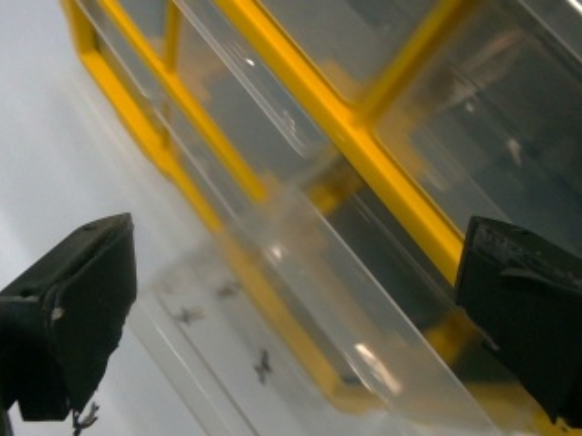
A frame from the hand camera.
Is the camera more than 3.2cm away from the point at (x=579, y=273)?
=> Yes
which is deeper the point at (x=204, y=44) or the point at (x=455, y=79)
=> point at (x=204, y=44)
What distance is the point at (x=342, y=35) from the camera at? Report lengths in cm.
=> 14.2
